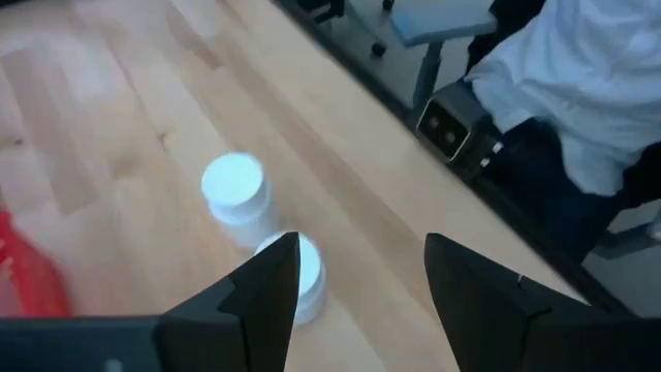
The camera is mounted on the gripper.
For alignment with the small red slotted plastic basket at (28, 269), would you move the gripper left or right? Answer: That's left.
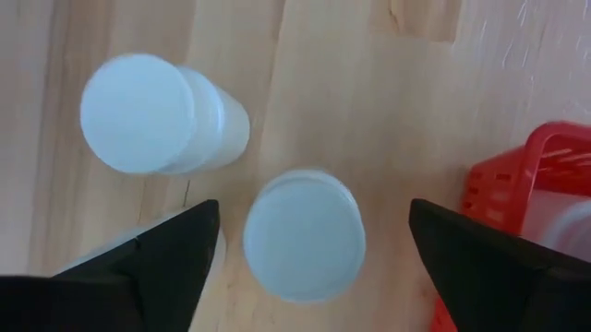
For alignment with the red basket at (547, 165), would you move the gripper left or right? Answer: That's right.
